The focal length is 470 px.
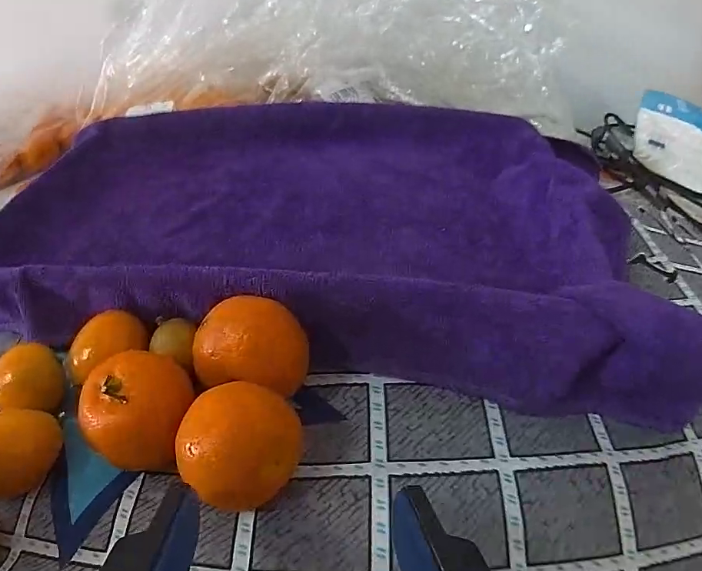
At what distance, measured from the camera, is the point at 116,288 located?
177 mm

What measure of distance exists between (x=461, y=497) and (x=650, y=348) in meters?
0.084

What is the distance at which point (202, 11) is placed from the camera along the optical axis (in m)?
0.377

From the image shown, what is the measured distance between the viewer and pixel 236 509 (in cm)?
12.7

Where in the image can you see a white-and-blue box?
(677, 144)

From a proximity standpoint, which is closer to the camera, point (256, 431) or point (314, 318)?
point (256, 431)

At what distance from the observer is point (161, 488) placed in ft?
0.459

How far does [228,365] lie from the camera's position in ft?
0.479

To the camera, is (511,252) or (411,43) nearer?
(511,252)

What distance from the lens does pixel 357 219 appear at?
0.849 feet

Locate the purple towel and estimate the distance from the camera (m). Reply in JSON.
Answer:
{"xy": [347, 236], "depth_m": 0.245}

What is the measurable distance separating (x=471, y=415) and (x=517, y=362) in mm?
25

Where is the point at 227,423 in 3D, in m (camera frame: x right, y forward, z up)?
(-0.034, 0.126, -0.038)

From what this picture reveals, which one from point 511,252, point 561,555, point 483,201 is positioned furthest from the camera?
point 483,201

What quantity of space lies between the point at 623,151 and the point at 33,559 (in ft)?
1.458

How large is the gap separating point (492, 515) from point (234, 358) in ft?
0.317

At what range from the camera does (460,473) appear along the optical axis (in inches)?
5.70

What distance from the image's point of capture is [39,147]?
37.8cm

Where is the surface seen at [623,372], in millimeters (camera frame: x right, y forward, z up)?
(99, 149, -26)
